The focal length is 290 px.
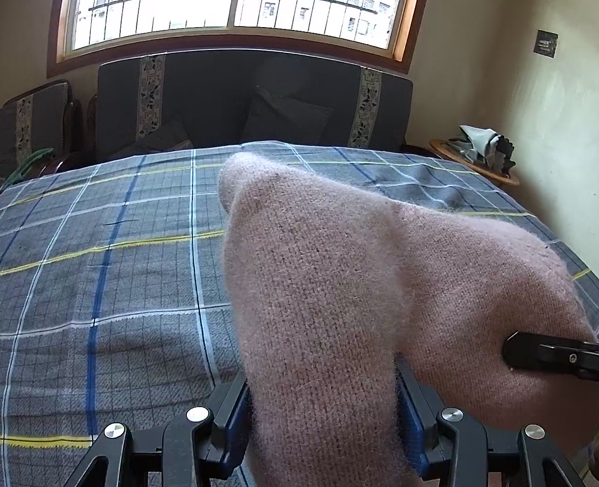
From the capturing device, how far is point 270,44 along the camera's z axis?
4.065 ft

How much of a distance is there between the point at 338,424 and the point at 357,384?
1.4 cm

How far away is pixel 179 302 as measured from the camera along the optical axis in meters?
0.249

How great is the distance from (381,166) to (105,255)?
0.546 meters

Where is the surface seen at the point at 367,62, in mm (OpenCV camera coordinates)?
(353, -1035, 1397)

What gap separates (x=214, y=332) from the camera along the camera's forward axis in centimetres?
22.8

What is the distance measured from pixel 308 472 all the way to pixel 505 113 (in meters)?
2.141

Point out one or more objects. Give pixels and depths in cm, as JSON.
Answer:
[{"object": "plaid bedspread", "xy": [84, 269], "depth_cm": 26.5}, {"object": "fuzzy pink knitted garment", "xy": [336, 292], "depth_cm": 9.9}, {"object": "small round side table", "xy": [512, 180], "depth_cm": 121.2}]

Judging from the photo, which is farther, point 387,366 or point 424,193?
point 424,193

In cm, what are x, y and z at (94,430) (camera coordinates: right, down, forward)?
(-15.2, 12.4, 13.8)

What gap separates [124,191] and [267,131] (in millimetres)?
901

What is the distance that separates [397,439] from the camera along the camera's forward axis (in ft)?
0.253

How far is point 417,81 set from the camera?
150.0cm

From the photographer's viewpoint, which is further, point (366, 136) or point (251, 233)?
point (366, 136)

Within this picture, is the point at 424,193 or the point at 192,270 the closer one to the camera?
the point at 192,270

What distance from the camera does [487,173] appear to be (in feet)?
3.887

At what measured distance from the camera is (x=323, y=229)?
0.112 meters

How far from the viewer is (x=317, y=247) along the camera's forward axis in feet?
0.352
